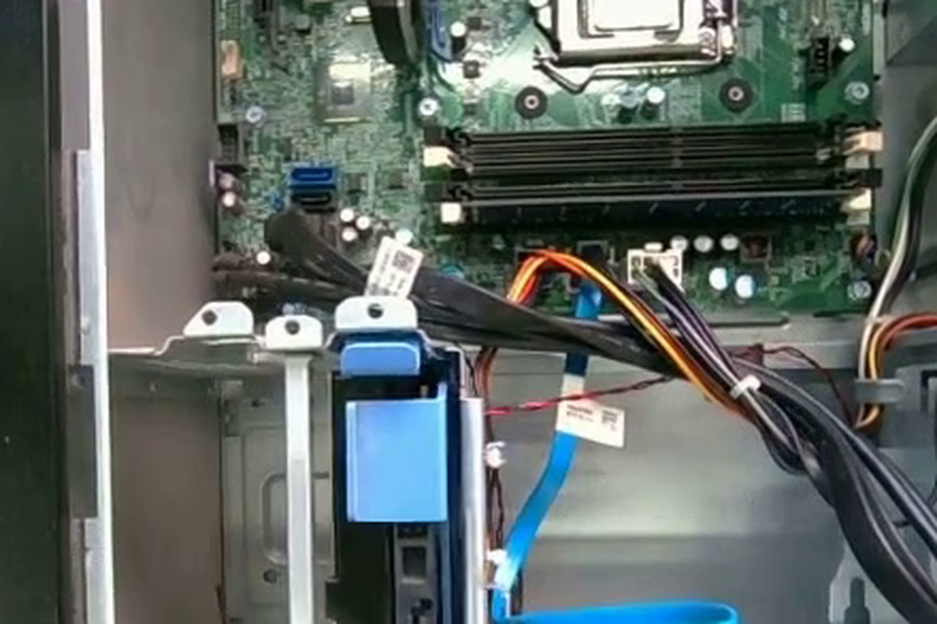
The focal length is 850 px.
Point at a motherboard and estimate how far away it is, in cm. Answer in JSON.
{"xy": [633, 88], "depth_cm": 31.0}
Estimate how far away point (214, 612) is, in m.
0.315
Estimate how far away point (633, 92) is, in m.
0.307
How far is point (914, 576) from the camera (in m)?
0.205
